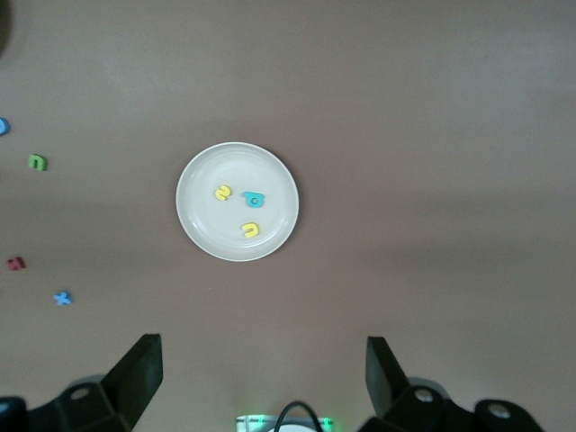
<question>Range to pixel (454, 240)?</question>
<answer>23.3 inches</answer>
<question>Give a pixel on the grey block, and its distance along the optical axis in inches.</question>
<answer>I'd need a view that shows the grey block, and this one doesn't.</answer>
